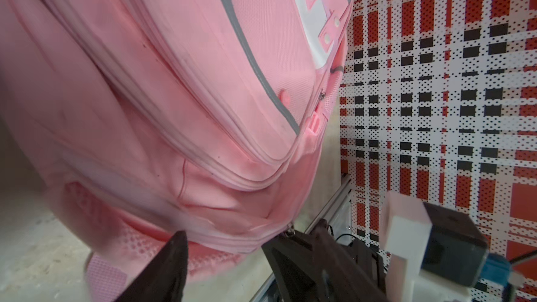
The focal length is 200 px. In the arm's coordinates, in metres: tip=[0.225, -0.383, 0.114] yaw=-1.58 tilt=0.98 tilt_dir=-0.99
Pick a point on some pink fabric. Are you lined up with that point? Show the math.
Pink fabric: at (157, 138)
Where the gripper would land if lowered straight down: (197, 216)
Error right in the picture ≈ -0.014 m
Error up in the picture ≈ 0.043 m
Picture right, in the arm's axes = (cos(yaw), sin(yaw)) = (cos(-1.58), sin(-1.58)) = (-0.009, -1.000)
Picture up, in the arm's axes = (-sin(yaw), cos(yaw)) = (1.000, -0.009)
Move = error right × picture right + error up × picture up = -0.014 × (-0.009, -1.000) + 0.043 × (1.000, -0.009) = (0.043, 0.014) m
Goal = tip + move = (0.225, -0.383) + (0.043, 0.014) = (0.268, -0.369) m
Distance to move = √(0.043² + 0.014²) = 0.045 m
Lined up (within 0.02 m)? 0.045 ≥ 0.02, so no
